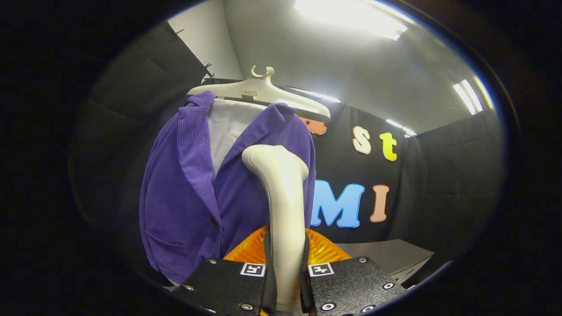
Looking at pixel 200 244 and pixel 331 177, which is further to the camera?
pixel 331 177

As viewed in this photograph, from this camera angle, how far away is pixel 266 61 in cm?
213.0

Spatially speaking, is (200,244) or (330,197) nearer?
(200,244)

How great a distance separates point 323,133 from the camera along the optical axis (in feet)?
2.903

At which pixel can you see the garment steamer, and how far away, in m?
(282, 194), 0.124 m

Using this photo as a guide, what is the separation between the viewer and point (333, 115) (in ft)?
3.115

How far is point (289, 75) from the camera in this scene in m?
2.398

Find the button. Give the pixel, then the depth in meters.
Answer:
(214, 220), 0.190 meters

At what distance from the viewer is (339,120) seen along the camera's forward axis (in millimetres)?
939

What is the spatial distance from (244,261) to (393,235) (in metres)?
1.159

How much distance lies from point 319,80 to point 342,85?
452mm

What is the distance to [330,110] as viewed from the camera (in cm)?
96.6

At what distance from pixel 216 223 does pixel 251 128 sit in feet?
0.608

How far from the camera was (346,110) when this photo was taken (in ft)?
3.233

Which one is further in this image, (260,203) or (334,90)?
(334,90)

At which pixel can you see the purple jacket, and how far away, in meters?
(193, 194), 0.200 meters

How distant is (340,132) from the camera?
90.2cm

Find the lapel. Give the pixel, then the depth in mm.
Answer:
[195,149], 231 mm

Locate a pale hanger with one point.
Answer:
(264,89)

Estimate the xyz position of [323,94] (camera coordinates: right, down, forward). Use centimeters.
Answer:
(85.2, -151.5, 265.7)

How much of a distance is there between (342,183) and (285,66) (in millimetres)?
2539

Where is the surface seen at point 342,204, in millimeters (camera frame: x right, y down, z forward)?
(347, 299, 736)
